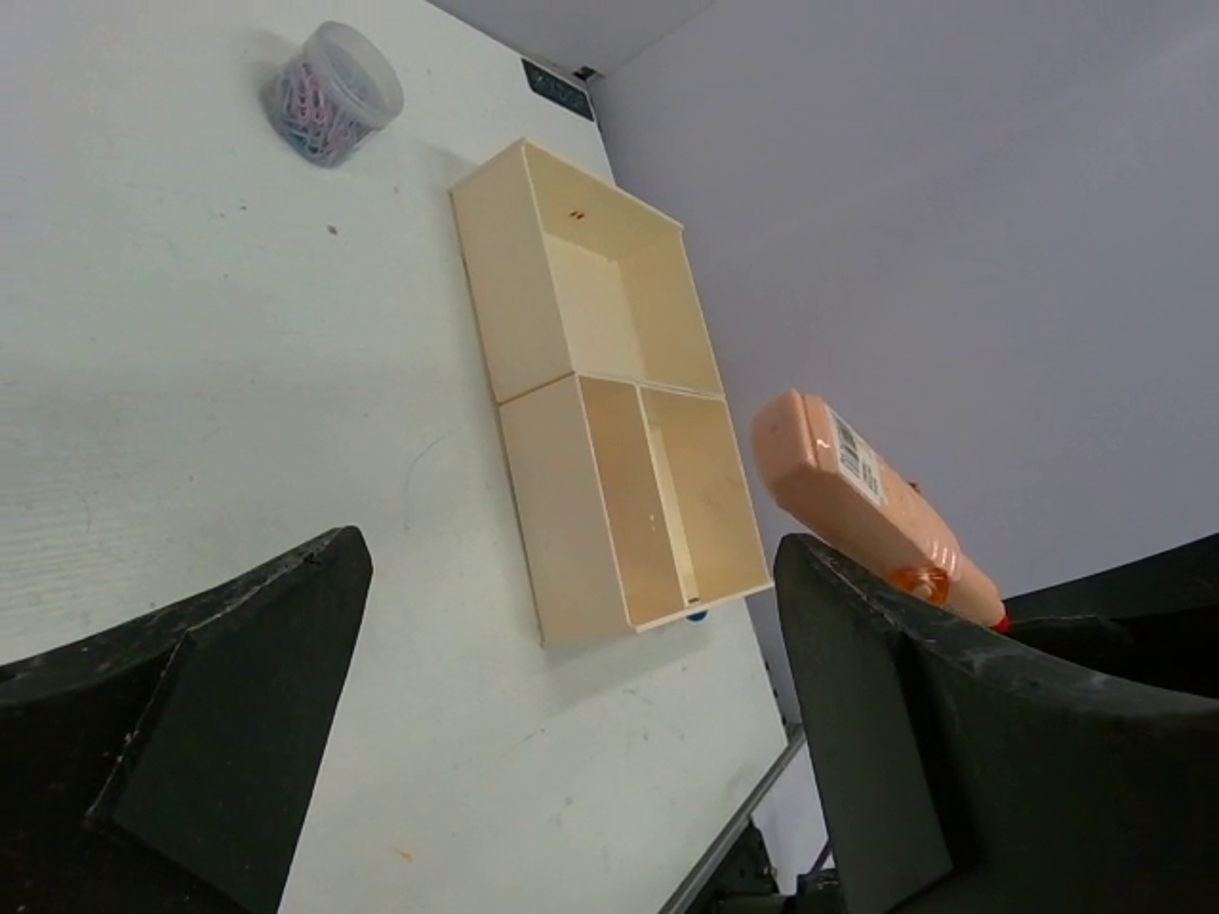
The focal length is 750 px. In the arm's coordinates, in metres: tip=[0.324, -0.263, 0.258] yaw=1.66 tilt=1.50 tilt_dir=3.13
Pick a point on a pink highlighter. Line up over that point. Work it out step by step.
Pink highlighter: at (823, 475)
Where the gripper would land: (568, 548)
Gap right in the picture ≈ 0.001 m
Gap up in the picture ≈ -0.002 m
Picture right, in the arm's axes = (cos(yaw), sin(yaw)) = (cos(1.66), sin(1.66)) = (-0.089, 0.996)
Picture up, in the arm's axes = (-sin(yaw), cos(yaw)) = (-0.996, -0.089)
Move = gap right · picture right + gap up · picture up = 0.001 · (-0.089, 0.996) + (-0.002) · (-0.996, -0.089) = (0.002, 0.001) m
Goal = tip + move = (0.324, -0.263) + (0.002, 0.001) = (0.326, -0.262) m
Distance to move = √(0.002² + 0.001²) = 0.002 m
Lined up before moving (within 0.02 m)? 0.002 < 0.02, so yes
